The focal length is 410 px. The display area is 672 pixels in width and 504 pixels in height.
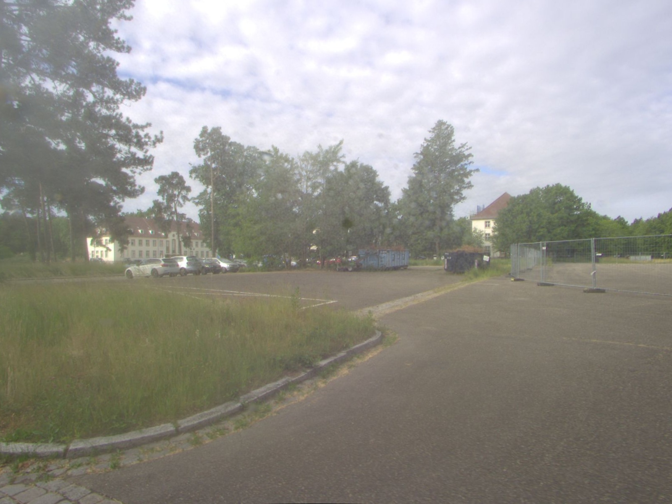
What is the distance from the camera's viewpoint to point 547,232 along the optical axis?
81215 millimetres

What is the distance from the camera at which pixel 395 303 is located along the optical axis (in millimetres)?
14098

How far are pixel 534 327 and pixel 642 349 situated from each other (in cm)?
226

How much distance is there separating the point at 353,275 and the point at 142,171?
14.1m

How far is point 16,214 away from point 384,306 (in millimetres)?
88439

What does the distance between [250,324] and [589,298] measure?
1263cm

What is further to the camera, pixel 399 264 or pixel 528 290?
pixel 399 264

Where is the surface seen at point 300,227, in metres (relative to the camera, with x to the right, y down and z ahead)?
(-2.76, -1.84, 32.18)

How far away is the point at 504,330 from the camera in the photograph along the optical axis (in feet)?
27.9

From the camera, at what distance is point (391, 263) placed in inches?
1368

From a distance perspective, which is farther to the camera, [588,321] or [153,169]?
[153,169]

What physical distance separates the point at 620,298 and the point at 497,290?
14.9ft

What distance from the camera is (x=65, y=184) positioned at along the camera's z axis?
20.5 meters

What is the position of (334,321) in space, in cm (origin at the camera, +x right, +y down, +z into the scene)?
(-4, 126, 782)

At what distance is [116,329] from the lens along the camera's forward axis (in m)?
5.85

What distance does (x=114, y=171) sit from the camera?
769 inches

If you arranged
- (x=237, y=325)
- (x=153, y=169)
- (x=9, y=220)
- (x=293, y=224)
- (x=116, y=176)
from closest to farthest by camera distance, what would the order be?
(x=237, y=325) → (x=116, y=176) → (x=153, y=169) → (x=293, y=224) → (x=9, y=220)

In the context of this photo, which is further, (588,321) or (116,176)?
(116,176)

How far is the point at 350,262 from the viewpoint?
3798 centimetres

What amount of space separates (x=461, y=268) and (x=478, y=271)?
2784 millimetres

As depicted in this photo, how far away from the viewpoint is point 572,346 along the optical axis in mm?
7007

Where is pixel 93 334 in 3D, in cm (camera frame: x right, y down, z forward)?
(-374, 122, 615)

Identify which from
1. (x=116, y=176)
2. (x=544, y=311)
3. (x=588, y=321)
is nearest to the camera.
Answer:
(x=588, y=321)
